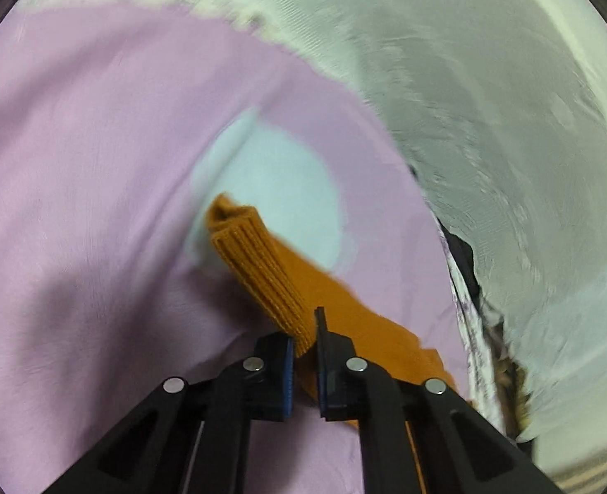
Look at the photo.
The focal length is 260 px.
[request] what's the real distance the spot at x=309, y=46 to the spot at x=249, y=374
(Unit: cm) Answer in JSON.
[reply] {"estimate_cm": 58.8}
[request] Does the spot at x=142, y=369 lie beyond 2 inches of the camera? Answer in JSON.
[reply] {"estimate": true}
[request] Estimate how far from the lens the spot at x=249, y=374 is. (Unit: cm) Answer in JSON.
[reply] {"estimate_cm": 6.8}
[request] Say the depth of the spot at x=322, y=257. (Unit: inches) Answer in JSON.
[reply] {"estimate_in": 7.8}
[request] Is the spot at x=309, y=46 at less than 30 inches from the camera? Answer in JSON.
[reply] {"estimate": true}
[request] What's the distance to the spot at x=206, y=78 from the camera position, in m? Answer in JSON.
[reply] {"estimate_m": 0.188}
